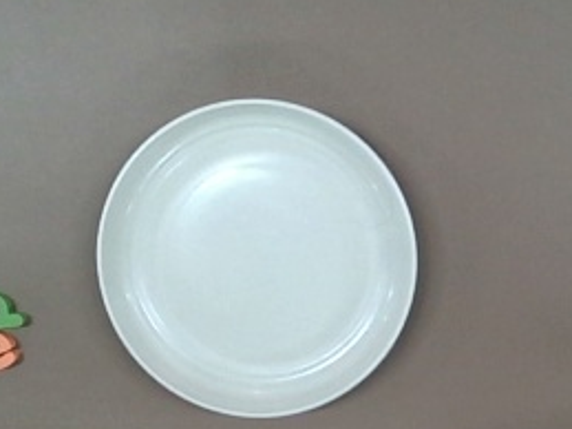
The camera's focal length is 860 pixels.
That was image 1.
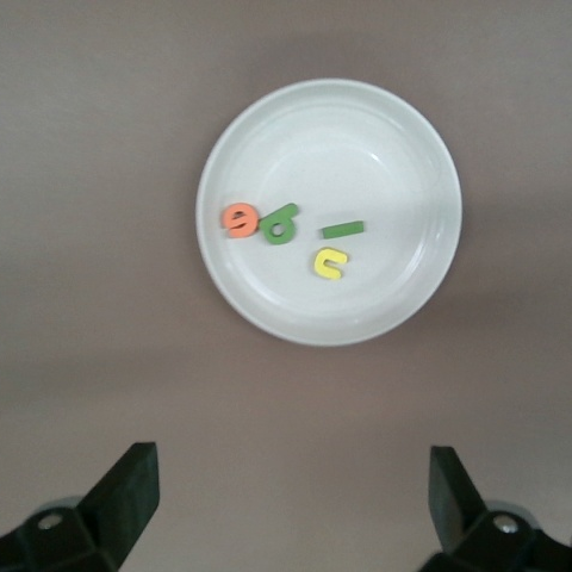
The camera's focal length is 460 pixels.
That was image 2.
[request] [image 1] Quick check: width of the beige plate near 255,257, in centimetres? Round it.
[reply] around 20 cm
